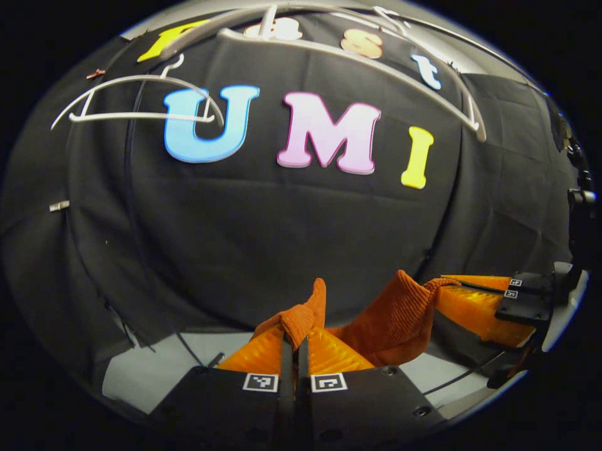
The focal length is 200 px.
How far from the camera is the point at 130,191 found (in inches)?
20.38

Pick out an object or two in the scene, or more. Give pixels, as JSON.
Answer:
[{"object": "orange garment", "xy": [397, 319]}]

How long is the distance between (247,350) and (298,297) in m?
0.777

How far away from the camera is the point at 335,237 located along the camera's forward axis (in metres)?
0.736

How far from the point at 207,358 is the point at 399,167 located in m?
1.520

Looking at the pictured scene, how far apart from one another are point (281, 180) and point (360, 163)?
0.937ft

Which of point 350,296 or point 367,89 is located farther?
point 350,296

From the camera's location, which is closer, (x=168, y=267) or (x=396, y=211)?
(x=168, y=267)

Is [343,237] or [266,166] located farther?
[343,237]

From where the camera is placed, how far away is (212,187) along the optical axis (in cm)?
58.0

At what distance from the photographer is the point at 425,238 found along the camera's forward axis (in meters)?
0.896

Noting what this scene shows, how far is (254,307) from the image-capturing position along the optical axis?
80.0cm

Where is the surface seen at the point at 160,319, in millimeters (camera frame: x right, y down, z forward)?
(-747, 570, 763)

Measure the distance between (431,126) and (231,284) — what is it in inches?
46.60

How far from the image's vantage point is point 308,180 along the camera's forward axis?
636 millimetres

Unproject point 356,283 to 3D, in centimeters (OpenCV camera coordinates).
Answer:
(25.7, 30.1, 86.3)

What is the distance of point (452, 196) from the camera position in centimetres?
84.5

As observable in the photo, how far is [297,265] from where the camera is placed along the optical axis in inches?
29.38
